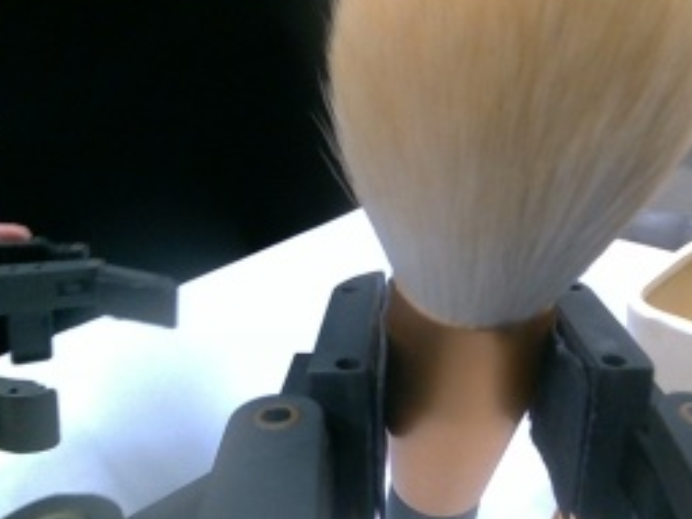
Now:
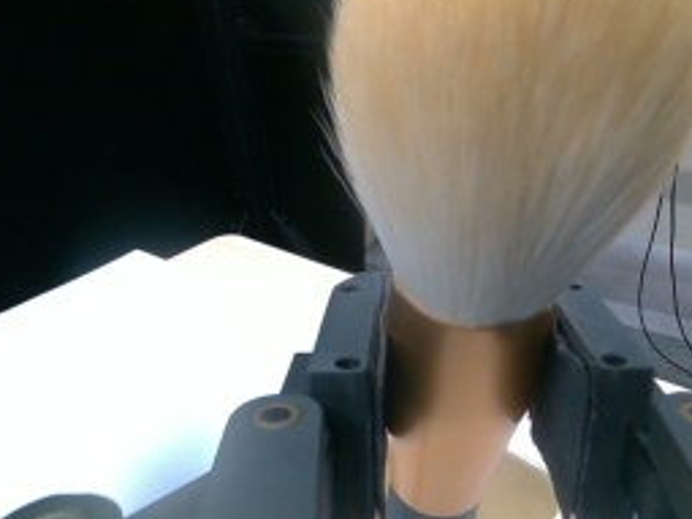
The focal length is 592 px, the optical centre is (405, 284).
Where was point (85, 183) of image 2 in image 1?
[277, 178]
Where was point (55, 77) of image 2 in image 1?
[260, 85]
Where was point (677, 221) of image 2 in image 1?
out of view
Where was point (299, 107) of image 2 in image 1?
hidden
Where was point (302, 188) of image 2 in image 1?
hidden
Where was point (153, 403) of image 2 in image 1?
hidden
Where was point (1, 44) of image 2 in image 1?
[222, 58]
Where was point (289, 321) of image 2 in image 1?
hidden
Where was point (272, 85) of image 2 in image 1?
hidden
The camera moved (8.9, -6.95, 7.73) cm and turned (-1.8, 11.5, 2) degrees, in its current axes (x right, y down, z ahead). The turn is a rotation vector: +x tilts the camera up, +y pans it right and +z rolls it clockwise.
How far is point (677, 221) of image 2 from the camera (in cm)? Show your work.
In image 1: out of view, so can't triangulate
Depth ≈ 135.6 cm
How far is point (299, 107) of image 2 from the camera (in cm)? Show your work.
In image 1: hidden, so can't triangulate
Depth ≈ 136.7 cm
